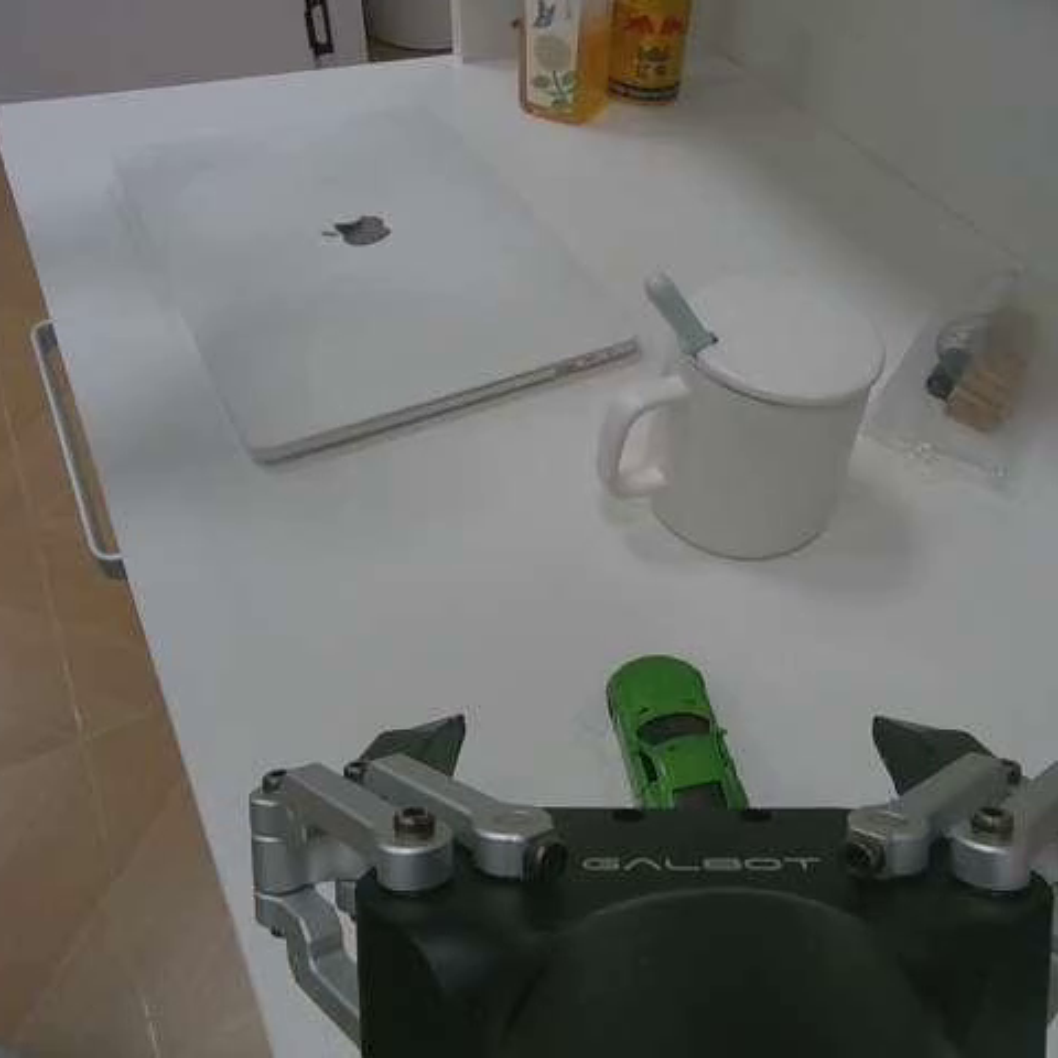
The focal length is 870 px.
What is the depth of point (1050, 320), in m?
0.54
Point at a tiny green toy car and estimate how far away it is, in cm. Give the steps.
Location: (679, 765)
Opposite edges: (624, 755), (714, 725)
Apparent size = sqrt((714 - 624)^2 + (755 - 725)^2) = 95 px
Actual size ≈ 3.5 cm
Distance = focal length * actual size / apparent size = 870 * 3.5 / 95 = 32.1 cm
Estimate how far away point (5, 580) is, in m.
1.21
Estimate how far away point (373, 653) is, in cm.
34.2
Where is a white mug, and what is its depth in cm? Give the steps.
Location: (743, 472)
Opposite edges: (677, 534), (820, 291)
Apparent size = sqrt((820 - 677)^2 + (534 - 291)^2) = 282 px
Actual size ≈ 12.2 cm
Distance = focal length * actual size / apparent size = 870 * 12.2 / 282 = 37.6 cm
